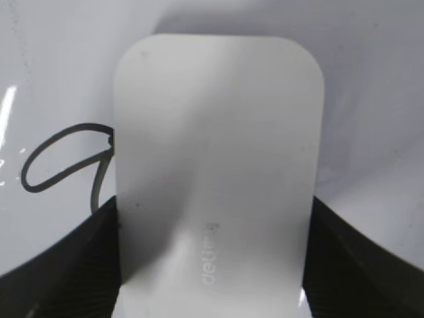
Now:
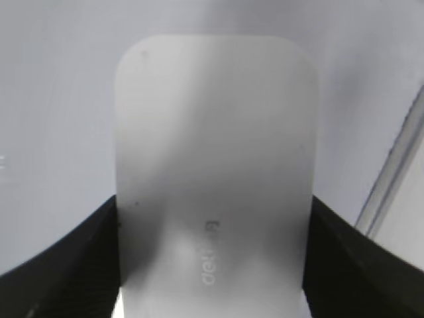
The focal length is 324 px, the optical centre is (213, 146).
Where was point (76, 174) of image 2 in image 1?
hidden
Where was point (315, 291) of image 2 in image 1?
on the gripper
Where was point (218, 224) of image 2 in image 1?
moved
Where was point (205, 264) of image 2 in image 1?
moved
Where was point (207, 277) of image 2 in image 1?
moved
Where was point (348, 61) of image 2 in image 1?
out of view
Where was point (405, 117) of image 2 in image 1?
out of view
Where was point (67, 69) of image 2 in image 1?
[88, 81]
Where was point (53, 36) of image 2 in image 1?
[66, 15]
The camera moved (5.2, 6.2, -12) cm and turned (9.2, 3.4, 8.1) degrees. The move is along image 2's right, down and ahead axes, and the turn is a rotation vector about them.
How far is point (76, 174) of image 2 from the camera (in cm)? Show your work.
In image 1: hidden, so can't triangulate
Estimated depth ~ 26.4 cm
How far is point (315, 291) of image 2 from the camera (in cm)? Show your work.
In image 1: it moves with the camera, so can't triangulate
Estimated depth ~ 9.9 cm
